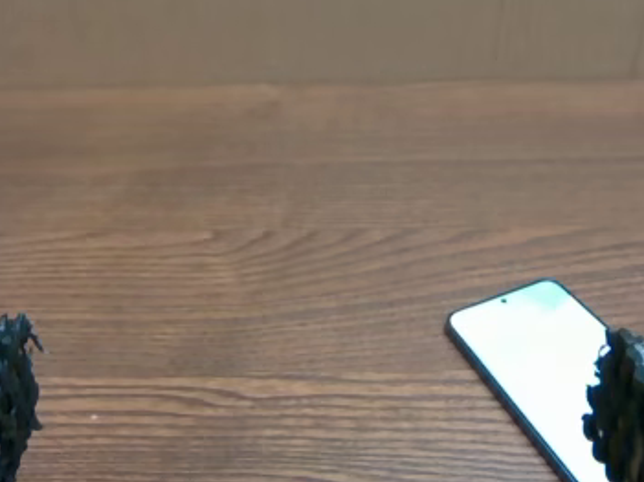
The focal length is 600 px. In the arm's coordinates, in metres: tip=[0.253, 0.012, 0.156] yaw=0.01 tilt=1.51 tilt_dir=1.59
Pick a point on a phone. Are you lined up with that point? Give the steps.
Phone: pixel (531, 363)
Spot straight below the gripper: below the image
Error right in the image ≈ 0.103 m
Error up in the image ≈ 0.141 m
Image right, in the arm's axes = (cos(yaw), sin(yaw)) = (cos(0.01), sin(0.01)) = (1.000, 0.010)
Image up, in the arm's axes = (-sin(yaw), cos(yaw)) = (-0.010, 1.000)
Move = error right · image right + error up · image up = 0.103 · (1.000, 0.010) + 0.141 · (-0.010, 1.000) = (0.102, 0.142) m
New position = tip + move = (0.253, 0.012) + (0.102, 0.142) = (0.355, 0.154) m
Length of the move = √(0.102² + 0.142²) = 0.175 m
Lined up (within 0.02 m)? 0.175 ≥ 0.02, so no
